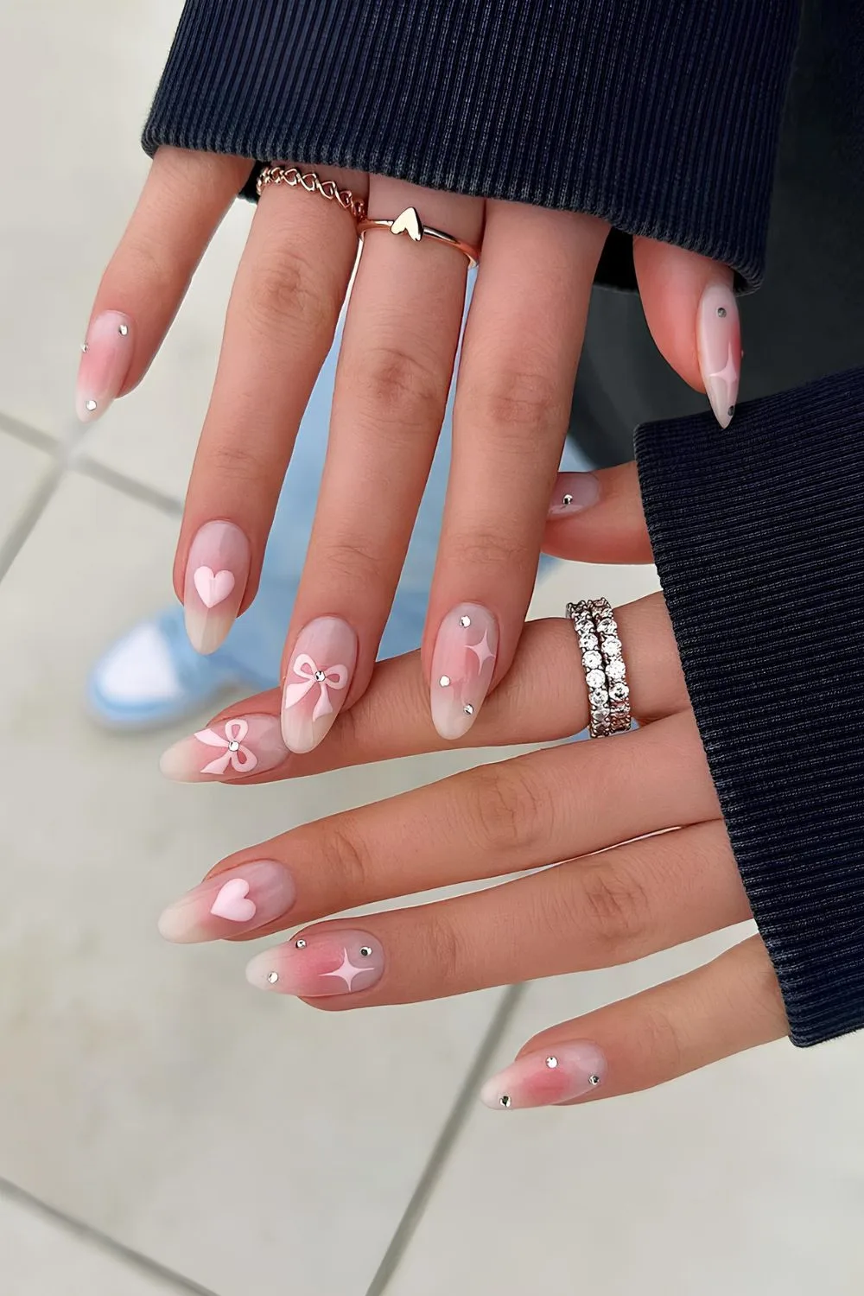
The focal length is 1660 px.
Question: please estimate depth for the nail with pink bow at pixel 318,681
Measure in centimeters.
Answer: The depth of the nail with pink bow at pixel 318,681 is 22.3 centimeters.

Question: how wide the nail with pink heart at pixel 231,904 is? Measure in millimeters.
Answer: The nail with pink heart at pixel 231,904 is roughly 9 millimeters across.

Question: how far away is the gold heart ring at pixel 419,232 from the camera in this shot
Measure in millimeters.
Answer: In this image, the depth of the gold heart ring at pixel 419,232 is roughly 229 millimeters.

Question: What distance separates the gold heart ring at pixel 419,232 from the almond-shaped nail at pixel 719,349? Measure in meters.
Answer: distance from the gold heart ring at pixel 419,232 to the almond-shaped nail at pixel 719,349 is roughly 0.045 meters

